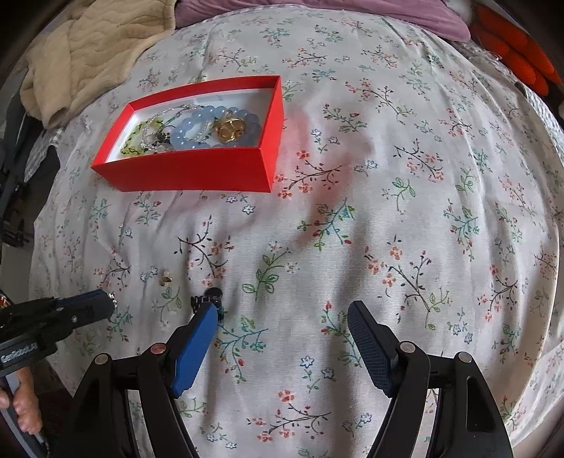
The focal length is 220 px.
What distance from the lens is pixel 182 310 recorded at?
6.17 inches

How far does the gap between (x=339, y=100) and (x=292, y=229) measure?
6.25 inches

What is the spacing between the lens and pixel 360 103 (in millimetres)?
185

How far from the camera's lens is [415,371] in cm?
5.5

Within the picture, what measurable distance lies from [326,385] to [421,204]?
0.160 meters

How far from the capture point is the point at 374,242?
14.6 cm

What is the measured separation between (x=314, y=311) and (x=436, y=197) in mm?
143

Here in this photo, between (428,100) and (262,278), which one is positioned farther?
(428,100)

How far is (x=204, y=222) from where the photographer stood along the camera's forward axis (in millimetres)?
169

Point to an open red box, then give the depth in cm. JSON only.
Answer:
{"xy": [190, 169], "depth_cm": 14.9}

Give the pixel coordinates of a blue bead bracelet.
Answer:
(197, 127)

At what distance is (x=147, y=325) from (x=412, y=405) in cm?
19.5

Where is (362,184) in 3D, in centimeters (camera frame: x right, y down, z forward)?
(6.2, -5.0, 15.7)

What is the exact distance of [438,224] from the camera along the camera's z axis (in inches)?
5.76

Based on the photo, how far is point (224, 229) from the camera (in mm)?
166

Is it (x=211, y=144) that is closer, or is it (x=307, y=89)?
(x=211, y=144)

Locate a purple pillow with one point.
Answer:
(329, 3)

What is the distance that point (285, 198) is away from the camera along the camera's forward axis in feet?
0.560

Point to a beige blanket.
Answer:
[88, 53]

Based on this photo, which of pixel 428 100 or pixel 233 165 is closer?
pixel 233 165

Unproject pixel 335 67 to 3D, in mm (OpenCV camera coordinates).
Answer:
(68, -234, 203)
